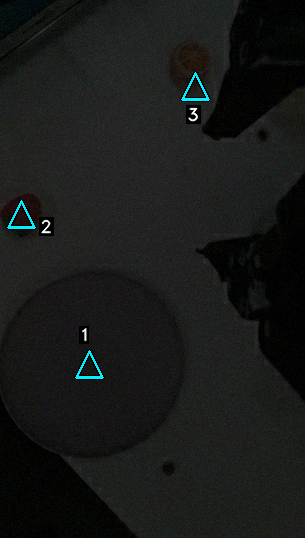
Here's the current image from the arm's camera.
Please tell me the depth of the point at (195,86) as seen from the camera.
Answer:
That's 525 millimetres.
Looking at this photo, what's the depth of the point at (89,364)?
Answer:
About 486 millimetres from the camera.
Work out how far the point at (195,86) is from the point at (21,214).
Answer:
Best guess: 287 millimetres.
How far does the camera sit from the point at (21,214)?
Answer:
It's roughly 514 millimetres from the lens.
